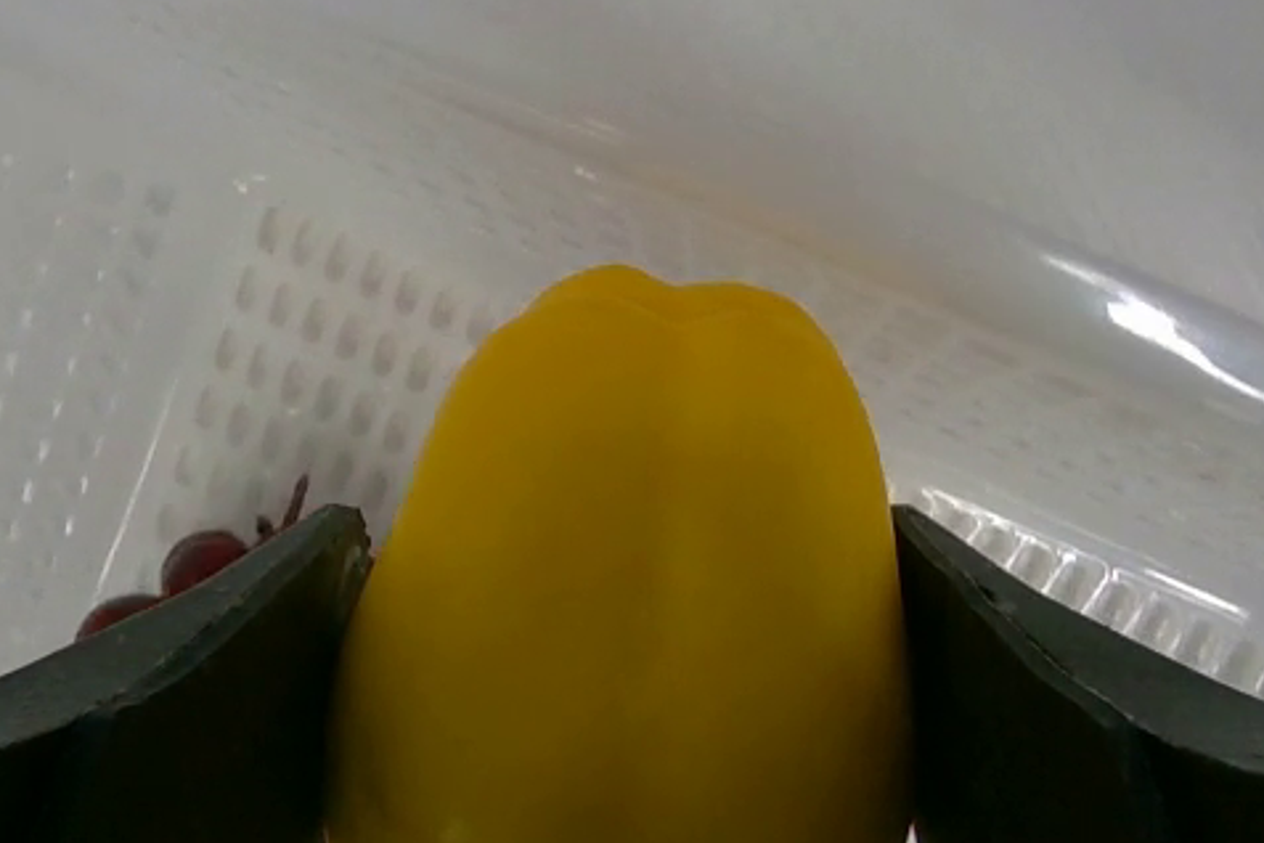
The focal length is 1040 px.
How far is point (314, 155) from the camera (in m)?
0.234
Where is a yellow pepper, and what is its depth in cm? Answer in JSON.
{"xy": [621, 740], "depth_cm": 9.8}
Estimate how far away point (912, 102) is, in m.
0.224
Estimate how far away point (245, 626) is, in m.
0.100
